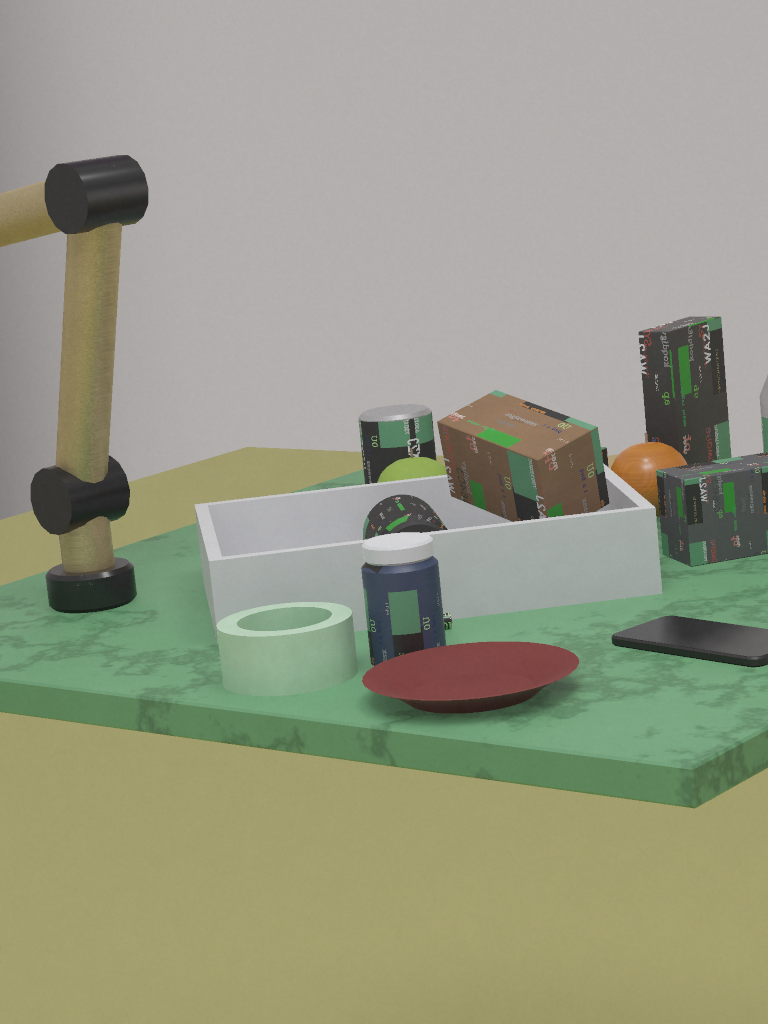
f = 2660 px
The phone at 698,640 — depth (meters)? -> 2.07m
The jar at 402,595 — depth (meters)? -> 2.07m
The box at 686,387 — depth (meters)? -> 2.62m
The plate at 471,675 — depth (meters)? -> 2.05m
